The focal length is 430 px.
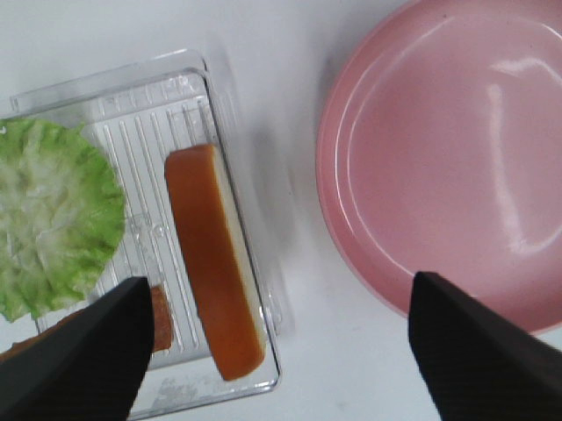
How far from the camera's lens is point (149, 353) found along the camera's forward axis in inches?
4.66

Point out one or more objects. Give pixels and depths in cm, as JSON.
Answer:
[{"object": "bread", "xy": [215, 264], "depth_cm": 15.9}]

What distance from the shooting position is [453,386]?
9.7 cm

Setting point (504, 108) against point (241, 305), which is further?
point (504, 108)

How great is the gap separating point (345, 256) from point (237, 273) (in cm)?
12.0

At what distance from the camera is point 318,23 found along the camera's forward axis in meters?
0.286

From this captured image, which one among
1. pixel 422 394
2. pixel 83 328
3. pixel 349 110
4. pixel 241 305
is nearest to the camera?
pixel 83 328

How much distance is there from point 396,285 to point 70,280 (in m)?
0.207

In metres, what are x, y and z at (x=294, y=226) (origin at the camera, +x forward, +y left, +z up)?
(0.295, -0.010, -0.024)

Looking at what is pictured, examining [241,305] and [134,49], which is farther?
[134,49]

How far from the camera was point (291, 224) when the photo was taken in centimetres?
29.5

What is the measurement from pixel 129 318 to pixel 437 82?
24.5 centimetres

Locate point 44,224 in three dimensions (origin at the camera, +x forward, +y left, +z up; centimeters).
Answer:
(26.6, 14.3, -2.1)

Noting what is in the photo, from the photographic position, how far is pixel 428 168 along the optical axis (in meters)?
0.284

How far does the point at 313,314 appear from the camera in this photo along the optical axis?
298 millimetres

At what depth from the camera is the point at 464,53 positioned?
27.7 centimetres

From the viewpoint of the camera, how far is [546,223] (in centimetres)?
28.4

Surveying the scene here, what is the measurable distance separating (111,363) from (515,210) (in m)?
0.269
